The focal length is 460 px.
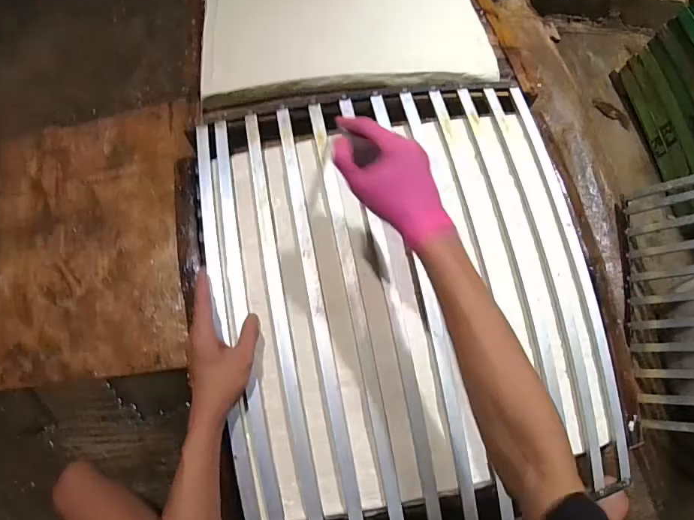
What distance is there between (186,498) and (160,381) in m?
0.439

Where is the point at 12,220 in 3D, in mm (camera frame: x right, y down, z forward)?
(-731, -112, 823)

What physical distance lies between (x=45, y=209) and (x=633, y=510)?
1.390 meters

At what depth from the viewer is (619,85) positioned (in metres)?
1.055

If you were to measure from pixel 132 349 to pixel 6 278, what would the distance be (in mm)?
357

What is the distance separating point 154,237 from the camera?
841mm

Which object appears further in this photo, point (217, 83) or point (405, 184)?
point (217, 83)

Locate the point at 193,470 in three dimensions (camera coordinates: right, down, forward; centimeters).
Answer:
(-14.6, 19.9, 39.0)

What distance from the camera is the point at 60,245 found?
0.822m

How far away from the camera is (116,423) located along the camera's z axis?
0.725 metres

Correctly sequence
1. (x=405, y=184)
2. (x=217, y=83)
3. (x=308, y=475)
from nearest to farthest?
(x=405, y=184)
(x=308, y=475)
(x=217, y=83)

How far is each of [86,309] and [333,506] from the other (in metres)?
0.613

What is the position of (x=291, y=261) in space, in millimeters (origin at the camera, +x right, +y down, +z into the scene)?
(-66, 1, 547)

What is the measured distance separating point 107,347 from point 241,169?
0.448 m

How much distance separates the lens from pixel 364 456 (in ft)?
1.568

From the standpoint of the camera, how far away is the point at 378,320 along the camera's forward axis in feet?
1.725

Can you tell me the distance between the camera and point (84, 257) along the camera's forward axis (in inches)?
32.36

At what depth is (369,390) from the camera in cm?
50.1

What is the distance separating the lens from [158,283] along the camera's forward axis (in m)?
0.813

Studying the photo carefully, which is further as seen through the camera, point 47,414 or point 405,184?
point 47,414

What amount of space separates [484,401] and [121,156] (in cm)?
86.1

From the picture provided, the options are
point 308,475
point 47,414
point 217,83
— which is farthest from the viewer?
point 47,414
